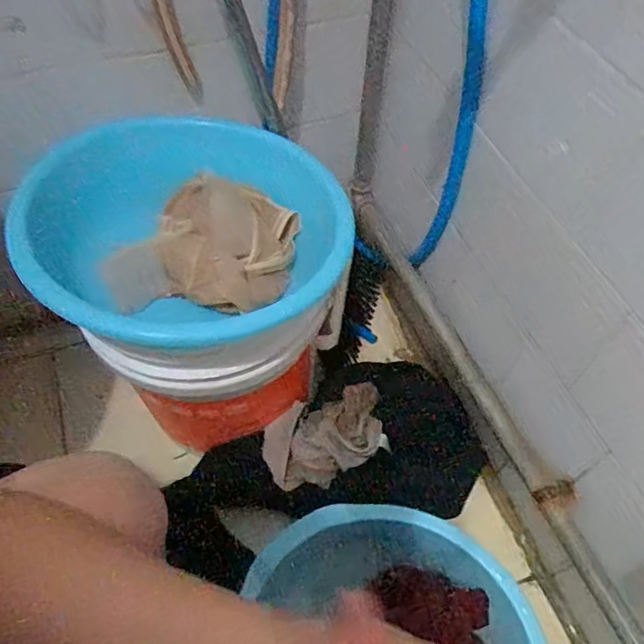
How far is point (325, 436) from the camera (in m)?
0.783
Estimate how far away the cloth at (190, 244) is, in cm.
65.8
